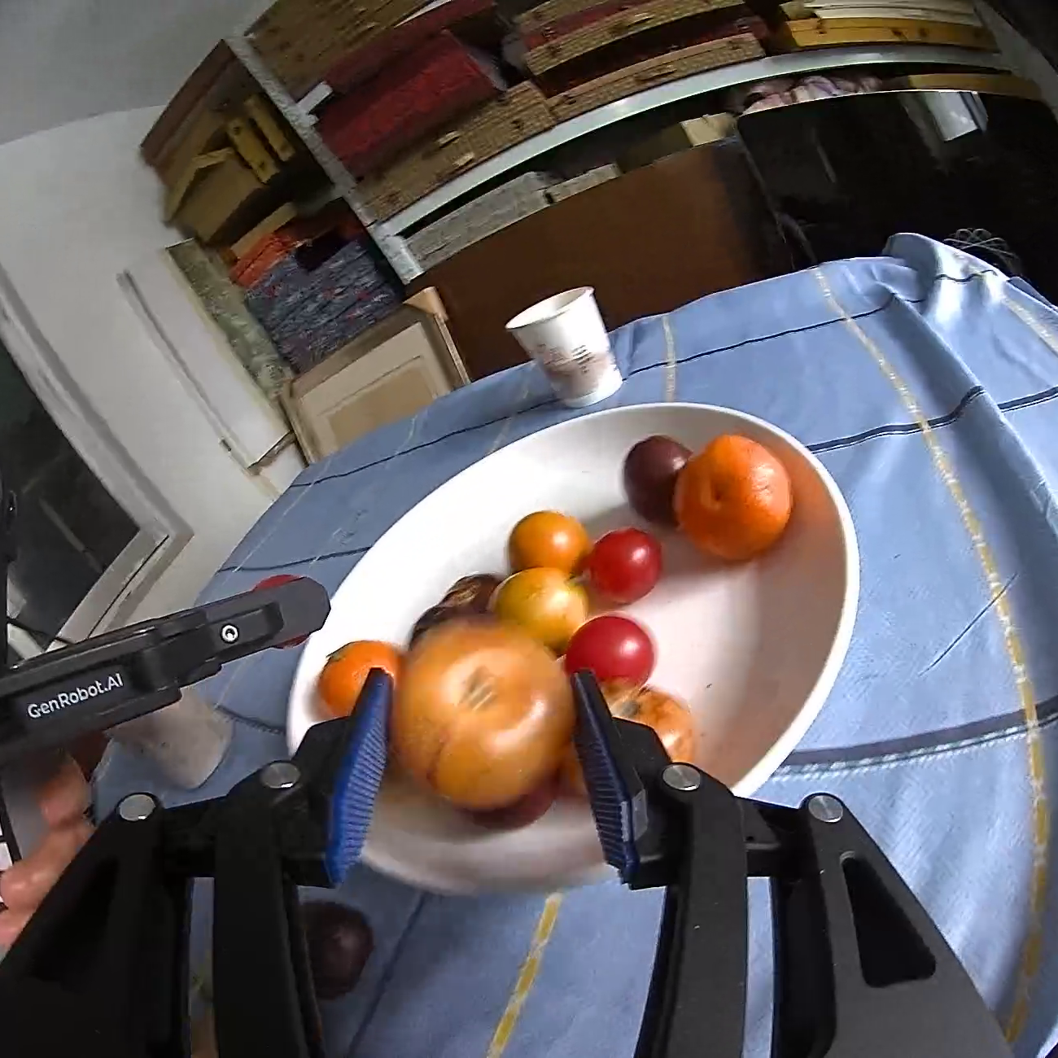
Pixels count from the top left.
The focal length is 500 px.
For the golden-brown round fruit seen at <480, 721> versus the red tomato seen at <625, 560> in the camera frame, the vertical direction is down.
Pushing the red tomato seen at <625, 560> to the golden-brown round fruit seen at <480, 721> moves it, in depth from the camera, closer
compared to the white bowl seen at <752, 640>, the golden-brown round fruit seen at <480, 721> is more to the left in this shot.
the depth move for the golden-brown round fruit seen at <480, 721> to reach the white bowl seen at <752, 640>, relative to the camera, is farther
